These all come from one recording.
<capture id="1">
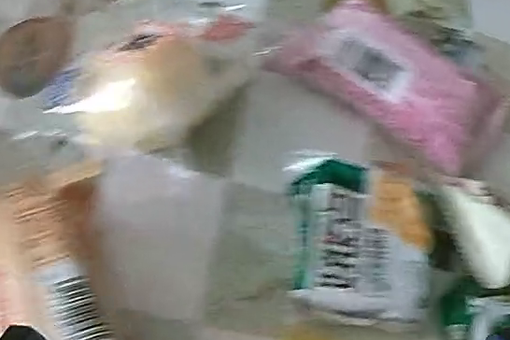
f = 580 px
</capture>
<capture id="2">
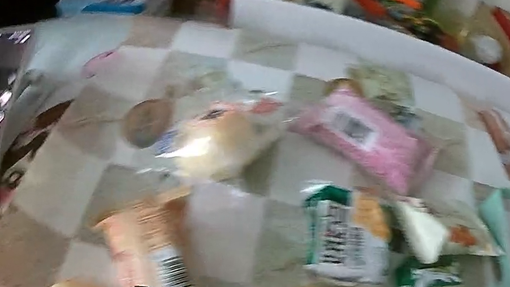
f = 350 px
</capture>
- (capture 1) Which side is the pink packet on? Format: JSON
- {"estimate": "right"}
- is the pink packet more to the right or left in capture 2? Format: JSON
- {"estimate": "right"}
